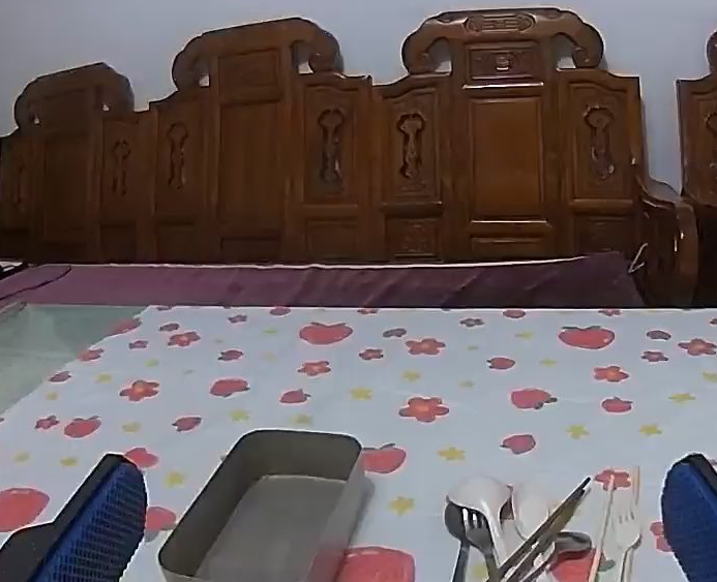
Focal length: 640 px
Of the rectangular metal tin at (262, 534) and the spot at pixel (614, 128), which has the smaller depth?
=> The rectangular metal tin at (262, 534)
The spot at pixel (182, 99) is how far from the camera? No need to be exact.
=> 181 cm
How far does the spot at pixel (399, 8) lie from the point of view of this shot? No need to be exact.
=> 160 cm
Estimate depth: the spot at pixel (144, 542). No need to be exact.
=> 53 cm
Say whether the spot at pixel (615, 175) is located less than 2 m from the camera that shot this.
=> Yep
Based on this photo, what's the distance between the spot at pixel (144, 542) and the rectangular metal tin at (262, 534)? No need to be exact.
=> 11 cm
